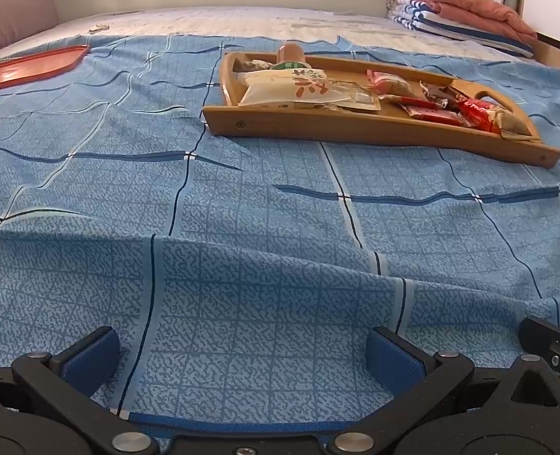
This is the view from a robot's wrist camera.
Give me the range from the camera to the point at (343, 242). The depth is 20.5 centimetres.
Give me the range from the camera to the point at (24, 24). The depth is 108.2 centimetres.
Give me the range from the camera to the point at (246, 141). The depth is 30.5 centimetres.
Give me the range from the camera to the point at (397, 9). The depth is 139.3 centimetres.
